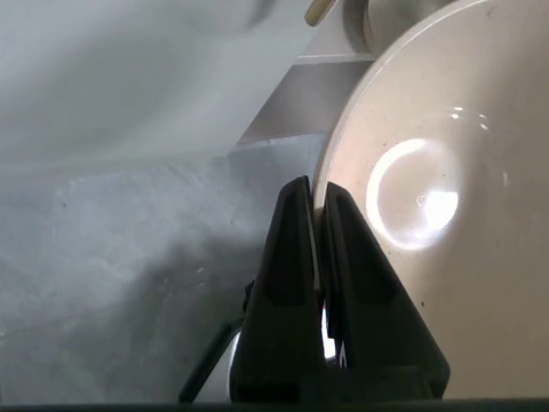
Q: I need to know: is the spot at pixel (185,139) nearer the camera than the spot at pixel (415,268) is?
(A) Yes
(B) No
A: B
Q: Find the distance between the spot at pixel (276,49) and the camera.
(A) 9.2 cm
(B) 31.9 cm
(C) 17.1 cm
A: B
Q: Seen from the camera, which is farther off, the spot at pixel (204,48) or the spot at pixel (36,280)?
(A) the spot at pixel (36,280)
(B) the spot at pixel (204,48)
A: A
